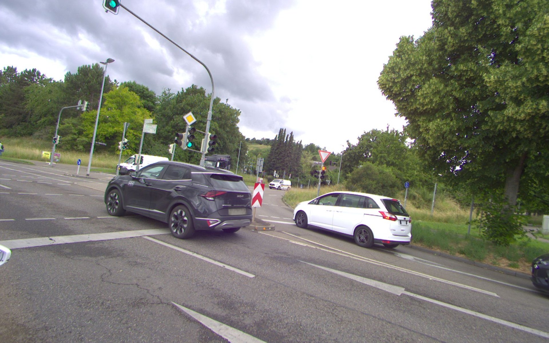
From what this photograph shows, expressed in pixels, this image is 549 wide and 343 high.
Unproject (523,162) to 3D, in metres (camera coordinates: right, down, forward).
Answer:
(8.67, -0.55, 9.89)

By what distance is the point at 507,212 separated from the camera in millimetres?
10036

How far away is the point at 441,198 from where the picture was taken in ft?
95.9

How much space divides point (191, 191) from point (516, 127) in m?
9.30

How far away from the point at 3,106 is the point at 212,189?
7517 cm

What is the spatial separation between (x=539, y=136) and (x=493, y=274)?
377cm

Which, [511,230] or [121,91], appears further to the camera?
[121,91]

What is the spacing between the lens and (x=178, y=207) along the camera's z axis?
245 inches

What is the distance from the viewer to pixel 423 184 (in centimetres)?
3496

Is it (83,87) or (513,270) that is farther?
(83,87)

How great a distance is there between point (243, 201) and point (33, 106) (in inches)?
2785

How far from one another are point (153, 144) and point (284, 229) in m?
49.3

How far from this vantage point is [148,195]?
6839 millimetres

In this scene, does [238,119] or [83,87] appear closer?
[83,87]

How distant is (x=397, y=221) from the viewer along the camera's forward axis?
8.43 metres

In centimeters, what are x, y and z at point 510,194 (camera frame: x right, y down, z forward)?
(854, 53, 1026)

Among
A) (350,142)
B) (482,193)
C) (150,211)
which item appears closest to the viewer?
(150,211)

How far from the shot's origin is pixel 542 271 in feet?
19.5

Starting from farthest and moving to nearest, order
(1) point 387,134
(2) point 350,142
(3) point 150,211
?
(2) point 350,142, (1) point 387,134, (3) point 150,211

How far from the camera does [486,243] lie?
10850 millimetres

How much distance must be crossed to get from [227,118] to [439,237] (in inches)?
2144

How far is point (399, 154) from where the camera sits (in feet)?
111

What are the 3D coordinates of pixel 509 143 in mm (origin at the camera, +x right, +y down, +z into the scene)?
(7967, -1178, 9601)
